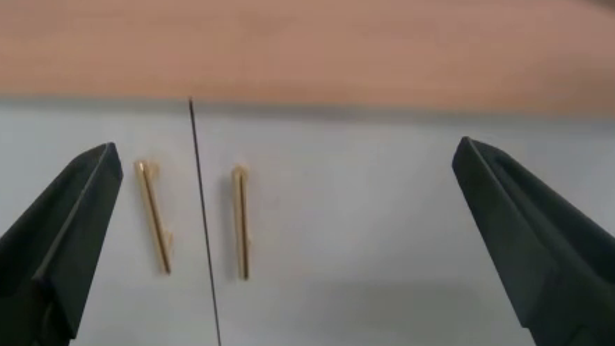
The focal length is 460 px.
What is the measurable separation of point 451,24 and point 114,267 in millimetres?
416

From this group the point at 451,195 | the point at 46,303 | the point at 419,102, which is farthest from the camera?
the point at 451,195

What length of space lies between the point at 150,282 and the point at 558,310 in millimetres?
479

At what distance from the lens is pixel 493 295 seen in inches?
20.44

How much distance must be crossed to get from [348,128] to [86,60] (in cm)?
20.0

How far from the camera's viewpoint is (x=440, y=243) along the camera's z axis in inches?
17.90

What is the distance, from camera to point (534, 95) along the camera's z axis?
33.4cm

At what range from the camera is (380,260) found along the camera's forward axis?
0.47 metres

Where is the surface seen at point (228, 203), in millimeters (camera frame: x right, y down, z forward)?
(-73, 28, 411)

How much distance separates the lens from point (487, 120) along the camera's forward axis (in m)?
0.35

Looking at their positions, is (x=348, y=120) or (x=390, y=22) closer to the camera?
(x=348, y=120)

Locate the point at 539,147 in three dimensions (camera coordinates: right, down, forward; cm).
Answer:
(17.4, -1.9, 37.0)

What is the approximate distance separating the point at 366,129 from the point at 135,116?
6.87 inches

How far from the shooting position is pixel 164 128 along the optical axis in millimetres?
346

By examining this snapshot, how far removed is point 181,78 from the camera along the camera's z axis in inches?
12.27

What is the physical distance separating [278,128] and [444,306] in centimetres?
31.6

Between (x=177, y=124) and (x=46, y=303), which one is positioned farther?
(x=177, y=124)

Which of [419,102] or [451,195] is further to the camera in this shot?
[451,195]

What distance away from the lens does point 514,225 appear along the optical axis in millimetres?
110

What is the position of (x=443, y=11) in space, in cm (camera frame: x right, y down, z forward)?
(12.4, -15.0, 44.5)

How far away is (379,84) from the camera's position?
327 millimetres

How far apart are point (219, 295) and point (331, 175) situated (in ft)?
0.76

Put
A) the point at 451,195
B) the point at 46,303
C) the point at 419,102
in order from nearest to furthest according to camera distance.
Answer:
the point at 46,303 → the point at 419,102 → the point at 451,195
